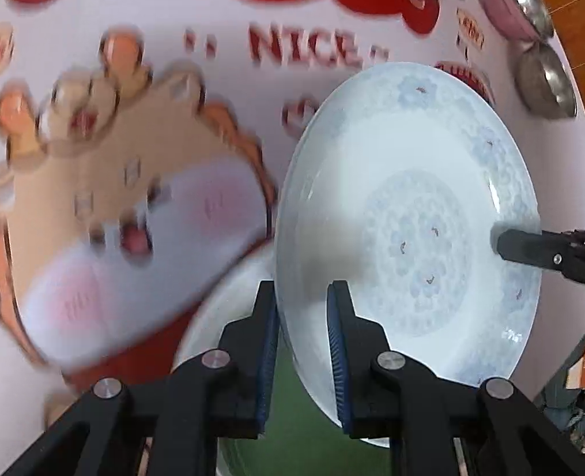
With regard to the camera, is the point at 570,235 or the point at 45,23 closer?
the point at 45,23

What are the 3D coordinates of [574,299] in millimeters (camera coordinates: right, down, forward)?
(417, 104, 400)

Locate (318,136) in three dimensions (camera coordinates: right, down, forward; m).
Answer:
(0.010, -0.038, 0.129)

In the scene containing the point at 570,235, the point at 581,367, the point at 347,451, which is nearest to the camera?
the point at 570,235

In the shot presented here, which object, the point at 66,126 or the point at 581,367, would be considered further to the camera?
the point at 581,367

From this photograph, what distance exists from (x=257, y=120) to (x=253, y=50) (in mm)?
52

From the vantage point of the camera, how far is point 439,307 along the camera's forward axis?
17.4cm

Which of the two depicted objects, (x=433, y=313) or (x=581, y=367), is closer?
(x=433, y=313)

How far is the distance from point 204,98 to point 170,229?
0.08 meters

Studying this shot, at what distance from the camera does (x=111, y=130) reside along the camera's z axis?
172mm

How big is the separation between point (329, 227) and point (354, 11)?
219 millimetres

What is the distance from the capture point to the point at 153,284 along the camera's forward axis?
0.18m

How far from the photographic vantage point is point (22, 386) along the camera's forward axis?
0.459ft

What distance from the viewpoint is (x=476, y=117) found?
16.8 cm

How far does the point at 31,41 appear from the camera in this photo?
14.7 centimetres

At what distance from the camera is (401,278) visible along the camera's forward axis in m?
0.16

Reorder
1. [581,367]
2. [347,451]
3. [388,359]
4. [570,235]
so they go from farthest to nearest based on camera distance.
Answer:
1. [581,367]
2. [347,451]
3. [570,235]
4. [388,359]

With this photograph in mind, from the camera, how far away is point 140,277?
17.6cm

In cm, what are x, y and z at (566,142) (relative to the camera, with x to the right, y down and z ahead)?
(44.1, -14.1, 42.9)

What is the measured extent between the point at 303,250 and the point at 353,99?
6.5cm

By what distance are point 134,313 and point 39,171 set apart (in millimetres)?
92

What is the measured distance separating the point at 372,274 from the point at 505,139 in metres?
0.11

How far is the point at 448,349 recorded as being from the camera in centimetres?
17.2
